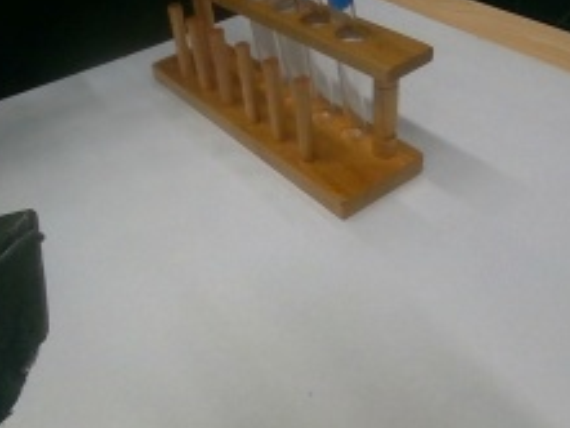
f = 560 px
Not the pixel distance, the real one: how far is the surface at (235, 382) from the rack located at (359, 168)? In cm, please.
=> Close to 15.0 cm.
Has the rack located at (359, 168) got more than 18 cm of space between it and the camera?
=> Yep.
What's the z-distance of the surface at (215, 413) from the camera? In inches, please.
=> Looks like 9.7 in.
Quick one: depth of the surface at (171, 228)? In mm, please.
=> Around 335 mm.
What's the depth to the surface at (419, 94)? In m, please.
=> The depth is 0.424 m.
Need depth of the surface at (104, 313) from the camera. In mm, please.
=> Roughly 291 mm.
